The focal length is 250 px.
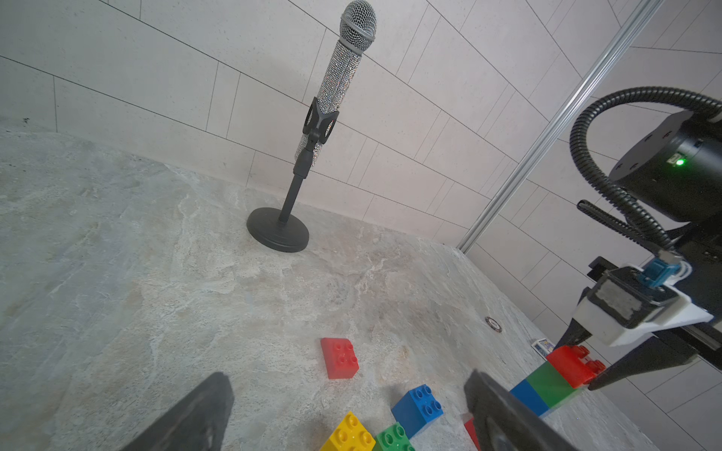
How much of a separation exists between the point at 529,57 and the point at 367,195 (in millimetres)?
501

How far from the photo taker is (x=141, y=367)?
0.205 meters

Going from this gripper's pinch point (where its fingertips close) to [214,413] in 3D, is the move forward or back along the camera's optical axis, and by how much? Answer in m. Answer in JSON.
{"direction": "back", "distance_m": 0.023}

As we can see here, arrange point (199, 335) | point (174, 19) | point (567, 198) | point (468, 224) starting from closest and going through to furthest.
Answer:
point (199, 335), point (174, 19), point (567, 198), point (468, 224)

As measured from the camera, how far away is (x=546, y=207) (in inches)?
29.66

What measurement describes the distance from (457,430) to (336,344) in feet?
0.564

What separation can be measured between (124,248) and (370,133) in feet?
1.581

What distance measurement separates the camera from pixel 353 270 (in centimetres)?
45.7

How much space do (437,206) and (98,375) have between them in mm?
774

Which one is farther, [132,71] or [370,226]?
[370,226]

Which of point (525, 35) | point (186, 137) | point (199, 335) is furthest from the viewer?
point (525, 35)

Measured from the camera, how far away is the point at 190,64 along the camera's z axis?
41.8 centimetres

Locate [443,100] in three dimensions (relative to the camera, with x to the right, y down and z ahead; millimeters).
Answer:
(220, -303, 599)

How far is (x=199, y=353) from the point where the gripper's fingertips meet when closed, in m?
0.202

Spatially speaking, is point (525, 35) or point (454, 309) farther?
point (525, 35)

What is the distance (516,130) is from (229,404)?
35.26 inches

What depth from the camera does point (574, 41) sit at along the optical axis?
632 millimetres

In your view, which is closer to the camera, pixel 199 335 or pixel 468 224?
pixel 199 335

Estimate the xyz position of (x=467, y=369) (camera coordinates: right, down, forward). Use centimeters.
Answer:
(18.2, 19.3, 39.3)

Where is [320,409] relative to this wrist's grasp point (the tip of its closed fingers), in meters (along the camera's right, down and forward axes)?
(-0.030, 0.105, 0.148)

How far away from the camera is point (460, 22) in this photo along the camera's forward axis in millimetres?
515

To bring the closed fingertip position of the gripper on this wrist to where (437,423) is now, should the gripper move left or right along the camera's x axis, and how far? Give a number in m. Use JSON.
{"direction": "right", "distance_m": 0.100}

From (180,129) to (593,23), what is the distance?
969 millimetres

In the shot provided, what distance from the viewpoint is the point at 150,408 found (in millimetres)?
188

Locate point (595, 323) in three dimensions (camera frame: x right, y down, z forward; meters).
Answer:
(0.201, 0.066, 0.207)

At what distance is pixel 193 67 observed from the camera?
16.56 inches

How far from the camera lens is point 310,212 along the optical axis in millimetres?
542
